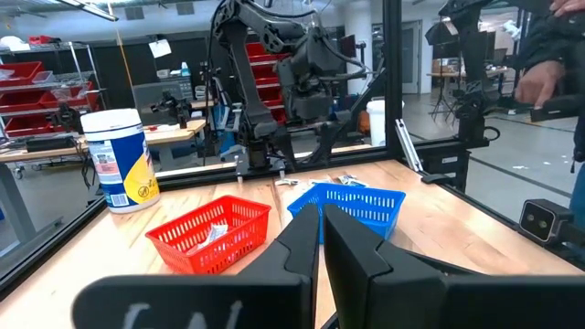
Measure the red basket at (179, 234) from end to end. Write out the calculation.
True size ≈ 15.6 cm
Edge pixels: (165, 261), (268, 212)
Size in pixels = sqrt((268 - 165)^2 + (261 - 212)^2) = 114 px
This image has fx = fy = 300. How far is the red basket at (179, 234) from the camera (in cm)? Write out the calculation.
Distance = focal length * true size / size in pixels = 300 * 15.6 / 114 = 41.1 cm
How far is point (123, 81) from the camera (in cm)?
321.7
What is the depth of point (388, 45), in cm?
73.2
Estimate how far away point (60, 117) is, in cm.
255.5
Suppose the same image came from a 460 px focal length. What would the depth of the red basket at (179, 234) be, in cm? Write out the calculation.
Distance = focal length * true size / size in pixels = 460 * 15.6 / 114 = 62.9 cm
